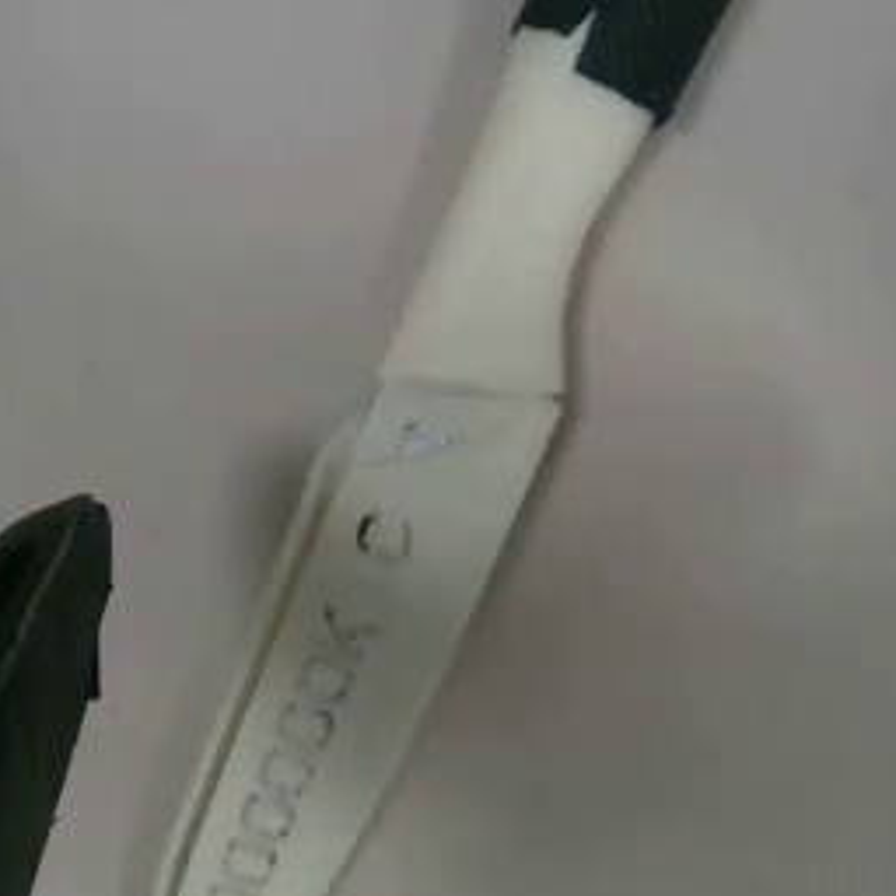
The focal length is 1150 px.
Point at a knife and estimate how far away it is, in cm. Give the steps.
Location: (418, 481)
Edge pixels: (321, 457), (506, 540)
Span in the image = sqrt((506 - 321)**2 + (540 - 457)**2) = 203 px
Real span ~ 2.6 cm
Depth = focal length * real span / span in the image = 1150 * 2.6 / 203 = 14.7 cm
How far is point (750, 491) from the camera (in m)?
0.151
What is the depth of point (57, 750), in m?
0.104
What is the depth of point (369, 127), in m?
0.145
